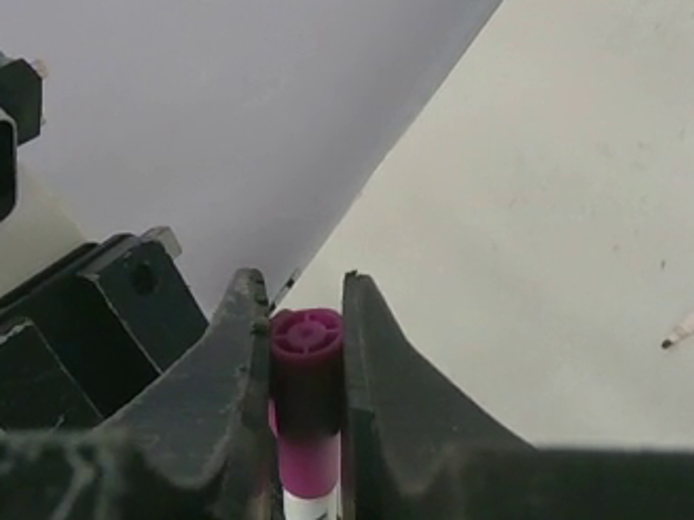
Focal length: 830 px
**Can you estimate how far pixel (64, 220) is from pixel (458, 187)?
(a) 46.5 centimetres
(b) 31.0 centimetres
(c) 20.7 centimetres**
(a) 46.5 centimetres

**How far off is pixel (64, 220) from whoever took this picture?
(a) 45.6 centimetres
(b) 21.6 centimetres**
(b) 21.6 centimetres

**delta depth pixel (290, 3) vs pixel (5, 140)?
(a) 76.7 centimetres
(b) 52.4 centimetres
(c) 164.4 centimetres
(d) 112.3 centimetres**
(b) 52.4 centimetres

